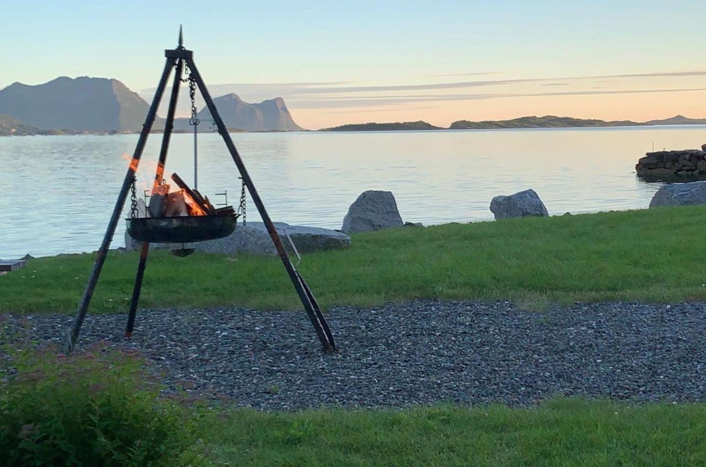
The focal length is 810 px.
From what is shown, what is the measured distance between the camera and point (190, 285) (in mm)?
11430

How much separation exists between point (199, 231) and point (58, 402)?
407 centimetres

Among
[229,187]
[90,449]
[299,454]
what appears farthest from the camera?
[229,187]

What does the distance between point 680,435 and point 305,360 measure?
3727 mm

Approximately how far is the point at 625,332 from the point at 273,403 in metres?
4.11

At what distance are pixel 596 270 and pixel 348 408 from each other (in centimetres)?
627

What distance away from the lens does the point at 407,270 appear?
1178 cm

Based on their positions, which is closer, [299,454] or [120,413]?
[120,413]

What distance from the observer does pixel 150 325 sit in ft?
31.0

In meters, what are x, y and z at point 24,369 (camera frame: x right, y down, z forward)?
(-1.59, 0.66, 3.94)

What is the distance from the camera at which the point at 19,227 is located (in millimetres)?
25906

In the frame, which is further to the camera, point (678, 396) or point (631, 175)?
point (631, 175)

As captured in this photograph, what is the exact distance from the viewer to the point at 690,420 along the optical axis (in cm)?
561

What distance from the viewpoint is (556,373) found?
735 centimetres

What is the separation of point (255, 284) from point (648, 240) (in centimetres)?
669

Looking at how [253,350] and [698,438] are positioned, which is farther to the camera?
[253,350]

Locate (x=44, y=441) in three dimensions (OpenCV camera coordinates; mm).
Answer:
(-1360, 920, 3592)

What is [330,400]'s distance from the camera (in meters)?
6.68

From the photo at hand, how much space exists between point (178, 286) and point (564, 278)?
5354 millimetres

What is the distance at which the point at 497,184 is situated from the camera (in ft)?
137

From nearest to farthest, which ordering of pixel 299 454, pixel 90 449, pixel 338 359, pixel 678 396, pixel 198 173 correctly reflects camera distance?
1. pixel 90 449
2. pixel 299 454
3. pixel 678 396
4. pixel 338 359
5. pixel 198 173

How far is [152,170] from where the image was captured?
835cm

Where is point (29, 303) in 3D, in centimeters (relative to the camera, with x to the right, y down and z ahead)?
(-419, 91, 1055)
